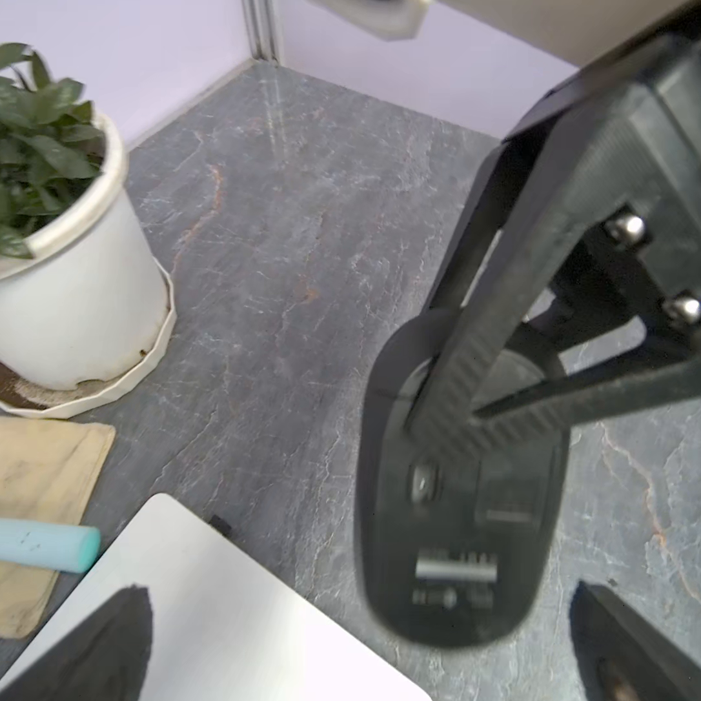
Along the gripper's pointing direction, the wireless mouse located at [457, 541] lies ahead of the fingertips by 16 mm.
The sideways correction needed to align the end effector with the wireless mouse located at [457, 541] is 26 mm to the right.
From the hand camera's perspective, the wireless mouse located at [457, 541] is offset from the gripper centerline by 3 mm up.
